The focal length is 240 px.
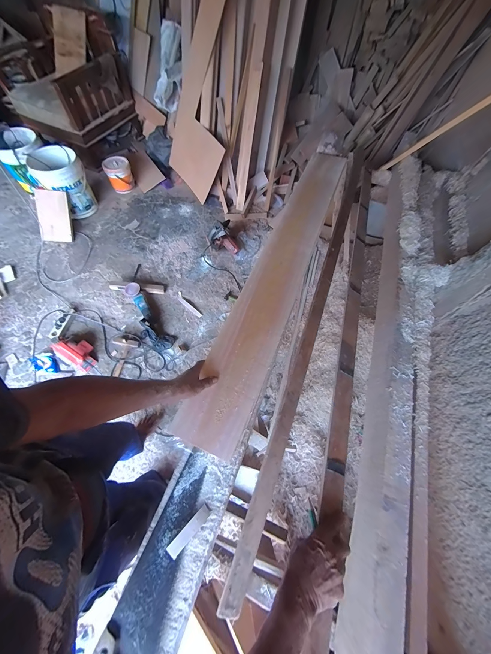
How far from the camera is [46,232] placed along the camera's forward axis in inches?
67.47

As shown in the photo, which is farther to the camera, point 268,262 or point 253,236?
point 253,236

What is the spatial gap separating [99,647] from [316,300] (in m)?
0.967

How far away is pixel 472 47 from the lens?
135.8 centimetres

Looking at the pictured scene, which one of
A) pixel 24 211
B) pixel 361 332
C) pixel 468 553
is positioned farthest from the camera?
pixel 24 211

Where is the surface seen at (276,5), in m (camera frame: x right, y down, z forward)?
(0.195, -2.034, 1.536)

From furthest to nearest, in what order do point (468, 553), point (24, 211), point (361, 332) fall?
point (24, 211) → point (361, 332) → point (468, 553)

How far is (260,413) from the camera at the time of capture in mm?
1268

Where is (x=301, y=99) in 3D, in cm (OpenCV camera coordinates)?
(48.7, -199.4, 212.4)

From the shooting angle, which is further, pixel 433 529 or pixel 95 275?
pixel 95 275

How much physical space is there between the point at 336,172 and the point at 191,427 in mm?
1238

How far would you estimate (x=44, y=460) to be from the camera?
0.380m

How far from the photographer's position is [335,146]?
1.307 meters

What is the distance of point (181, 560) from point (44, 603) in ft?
1.285

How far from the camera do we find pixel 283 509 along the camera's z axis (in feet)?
3.503

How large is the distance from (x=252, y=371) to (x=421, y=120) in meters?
2.120

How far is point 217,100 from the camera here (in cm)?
179.4

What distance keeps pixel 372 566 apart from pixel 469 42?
7.914 feet

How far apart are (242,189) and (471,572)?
2.269m

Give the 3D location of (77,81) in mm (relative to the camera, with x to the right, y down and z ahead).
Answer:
(-1134, -1659, 1643)

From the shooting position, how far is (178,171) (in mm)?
2108

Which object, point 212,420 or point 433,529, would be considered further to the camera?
point 433,529

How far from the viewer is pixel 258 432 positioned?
1.190 meters
